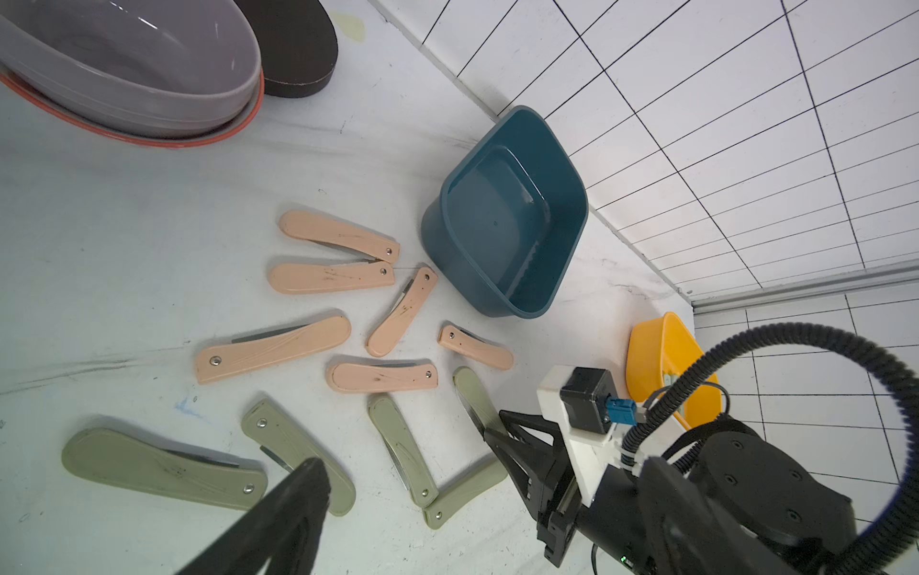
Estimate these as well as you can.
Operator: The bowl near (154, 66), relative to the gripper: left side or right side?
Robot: Left
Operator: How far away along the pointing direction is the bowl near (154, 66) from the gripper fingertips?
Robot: 18.1 centimetres
